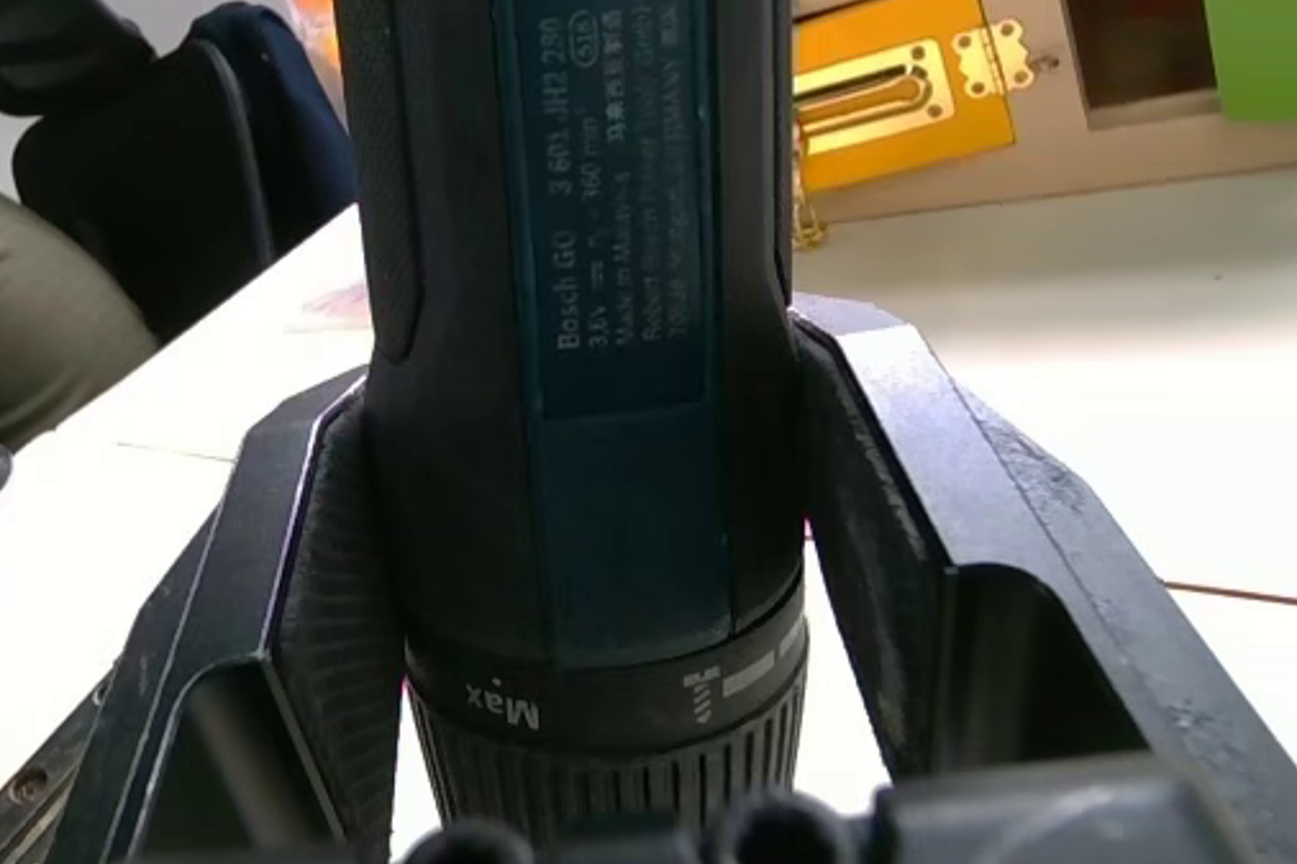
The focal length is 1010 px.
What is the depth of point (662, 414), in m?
0.073
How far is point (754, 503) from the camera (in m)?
0.078
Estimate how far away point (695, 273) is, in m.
0.070
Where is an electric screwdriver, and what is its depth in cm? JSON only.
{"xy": [562, 26], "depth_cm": 6.4}
